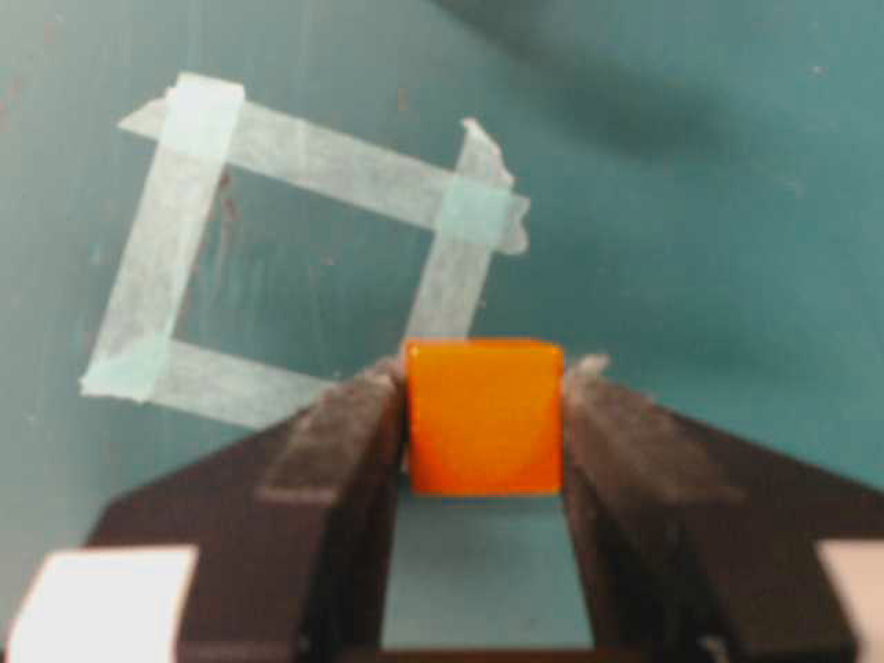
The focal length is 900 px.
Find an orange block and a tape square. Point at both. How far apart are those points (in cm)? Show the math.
Orange block: pixel (484, 419), depth: about 14.6 cm
Tape square: pixel (297, 276), depth: about 16.3 cm
Gap in the image plane: about 4.1 cm
Depth gap = 16.3 - 14.6 = 1.7 cm
Straight-line distance = sqrt(gap in the image plane^2 + depth gap^2) = sqrt(4.1^2 + 1.7^2) = 4.4 cm
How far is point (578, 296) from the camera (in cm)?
17.6
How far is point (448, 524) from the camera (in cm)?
17.2
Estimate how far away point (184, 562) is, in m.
0.079
